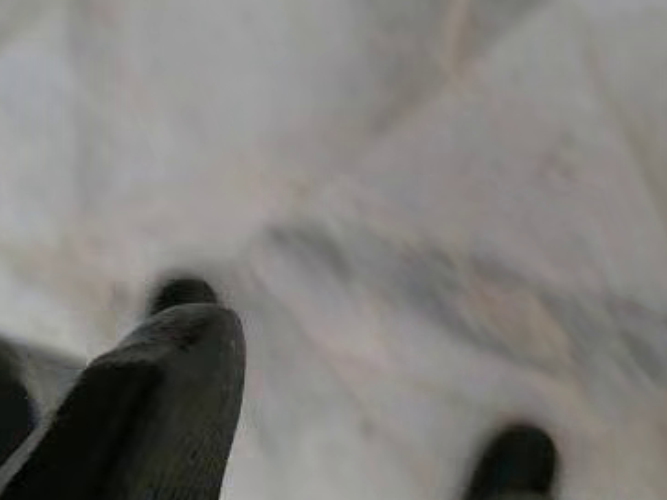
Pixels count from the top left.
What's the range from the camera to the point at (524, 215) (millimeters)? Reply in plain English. Seen from the camera, the point at (524, 215) lies at a depth of 636mm.
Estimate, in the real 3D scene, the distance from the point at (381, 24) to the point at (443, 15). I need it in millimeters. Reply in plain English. The real-world distance between the point at (381, 24) and the point at (443, 15) is approximately 58mm.
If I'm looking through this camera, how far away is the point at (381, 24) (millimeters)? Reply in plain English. The point at (381, 24) sits 690mm from the camera.
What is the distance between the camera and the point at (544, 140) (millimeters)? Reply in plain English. The range from the camera to the point at (544, 140) is 640mm.
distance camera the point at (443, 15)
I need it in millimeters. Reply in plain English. Looking through the camera, the point at (443, 15) is about 676mm away.
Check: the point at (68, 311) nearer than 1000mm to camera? yes
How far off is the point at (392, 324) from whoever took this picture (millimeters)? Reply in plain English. The distance between the camera and the point at (392, 324) comes out to 650mm.
